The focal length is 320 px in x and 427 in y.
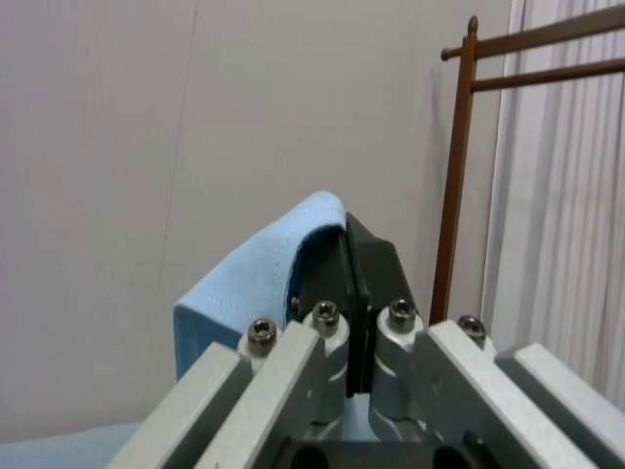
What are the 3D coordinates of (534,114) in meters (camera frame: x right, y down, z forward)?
(0.756, -0.304, 1.052)

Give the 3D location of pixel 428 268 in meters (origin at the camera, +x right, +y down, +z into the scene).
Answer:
(0.371, 0.076, 0.989)

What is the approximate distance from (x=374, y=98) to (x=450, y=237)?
35.0 cm

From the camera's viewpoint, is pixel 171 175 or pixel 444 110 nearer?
pixel 171 175

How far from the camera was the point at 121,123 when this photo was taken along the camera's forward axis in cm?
48.6

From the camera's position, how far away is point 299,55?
2.138ft

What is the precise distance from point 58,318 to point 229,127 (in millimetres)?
350

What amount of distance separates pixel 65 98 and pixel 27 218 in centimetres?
13.5

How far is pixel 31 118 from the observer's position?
422 mm

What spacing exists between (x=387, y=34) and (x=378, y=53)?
0.048 meters

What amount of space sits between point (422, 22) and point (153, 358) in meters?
0.906

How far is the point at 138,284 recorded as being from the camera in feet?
1.716

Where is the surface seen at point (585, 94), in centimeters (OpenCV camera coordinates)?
(94.3, -36.2, 107.2)

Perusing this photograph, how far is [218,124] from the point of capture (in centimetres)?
57.5

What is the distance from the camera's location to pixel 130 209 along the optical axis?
1.661 ft

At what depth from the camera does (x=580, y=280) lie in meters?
1.014

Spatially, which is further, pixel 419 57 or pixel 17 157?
pixel 419 57

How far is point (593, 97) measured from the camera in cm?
106.7

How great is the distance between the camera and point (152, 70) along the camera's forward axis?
1.647 ft

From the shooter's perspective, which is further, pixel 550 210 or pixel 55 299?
pixel 550 210

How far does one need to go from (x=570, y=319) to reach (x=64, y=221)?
1290 mm
